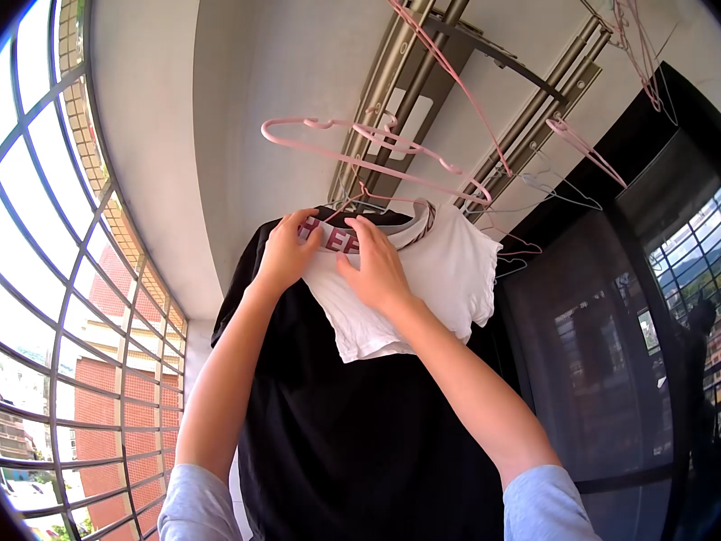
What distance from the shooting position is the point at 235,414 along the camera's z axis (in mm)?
262

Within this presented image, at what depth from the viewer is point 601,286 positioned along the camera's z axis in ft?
4.482

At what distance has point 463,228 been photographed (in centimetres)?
55.3

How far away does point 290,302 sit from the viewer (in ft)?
1.431

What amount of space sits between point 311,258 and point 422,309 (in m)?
0.181

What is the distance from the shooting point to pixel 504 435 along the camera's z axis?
22.8 centimetres

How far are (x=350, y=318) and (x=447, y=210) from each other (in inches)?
13.52

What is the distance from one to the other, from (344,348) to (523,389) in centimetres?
118.8

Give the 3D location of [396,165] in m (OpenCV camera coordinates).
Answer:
(0.154, -0.452, 1.137)

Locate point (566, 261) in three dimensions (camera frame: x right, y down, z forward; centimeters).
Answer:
(109.4, -4.5, 118.7)

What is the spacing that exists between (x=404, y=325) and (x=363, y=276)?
8.9cm

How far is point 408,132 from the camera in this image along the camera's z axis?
913 millimetres

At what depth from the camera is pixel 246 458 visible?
32.6 cm

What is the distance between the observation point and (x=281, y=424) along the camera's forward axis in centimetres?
36.4

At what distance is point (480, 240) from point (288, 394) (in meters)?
0.463

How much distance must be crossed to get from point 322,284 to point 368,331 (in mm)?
100

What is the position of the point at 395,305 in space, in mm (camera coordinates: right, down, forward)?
(43, 45, 349)

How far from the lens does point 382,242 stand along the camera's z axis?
0.415 meters
